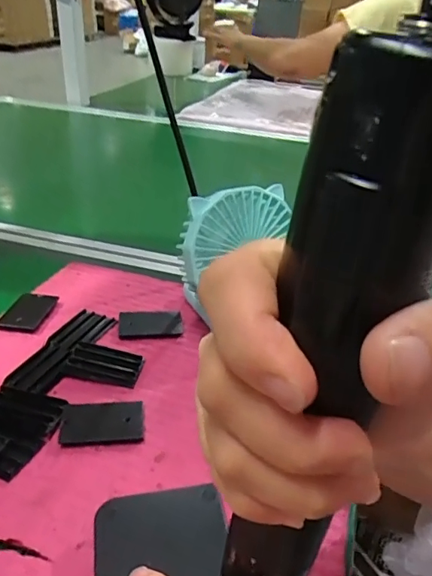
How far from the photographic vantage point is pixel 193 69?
175.7 cm

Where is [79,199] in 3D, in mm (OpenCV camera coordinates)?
(-395, -252, 1499)

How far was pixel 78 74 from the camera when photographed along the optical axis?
3.945 feet

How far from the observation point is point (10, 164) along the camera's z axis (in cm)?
142.7

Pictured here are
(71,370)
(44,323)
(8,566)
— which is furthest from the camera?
(44,323)

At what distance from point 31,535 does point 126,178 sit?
119.5 cm

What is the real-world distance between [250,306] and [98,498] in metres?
0.22

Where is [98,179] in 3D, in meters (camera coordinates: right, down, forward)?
(-0.318, -0.292, 1.415)

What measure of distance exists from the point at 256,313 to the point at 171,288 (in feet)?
1.30

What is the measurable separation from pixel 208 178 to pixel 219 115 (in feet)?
0.46

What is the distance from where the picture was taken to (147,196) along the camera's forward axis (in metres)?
1.44

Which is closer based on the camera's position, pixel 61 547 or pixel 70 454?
pixel 61 547

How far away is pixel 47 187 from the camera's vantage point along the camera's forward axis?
4.843ft

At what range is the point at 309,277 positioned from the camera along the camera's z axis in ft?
0.41

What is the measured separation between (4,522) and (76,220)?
1361 millimetres

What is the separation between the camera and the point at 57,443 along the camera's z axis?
1.076 ft

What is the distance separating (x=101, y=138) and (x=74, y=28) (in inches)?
9.28

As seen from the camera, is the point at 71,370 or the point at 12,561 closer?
the point at 12,561

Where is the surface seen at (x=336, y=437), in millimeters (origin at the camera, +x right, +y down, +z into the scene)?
(31, 39, 130)

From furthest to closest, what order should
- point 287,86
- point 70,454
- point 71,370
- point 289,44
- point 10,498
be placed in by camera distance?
1. point 287,86
2. point 289,44
3. point 71,370
4. point 70,454
5. point 10,498

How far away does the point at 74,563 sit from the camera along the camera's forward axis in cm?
26.3

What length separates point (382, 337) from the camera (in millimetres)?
110

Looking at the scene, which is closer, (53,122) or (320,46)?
(320,46)
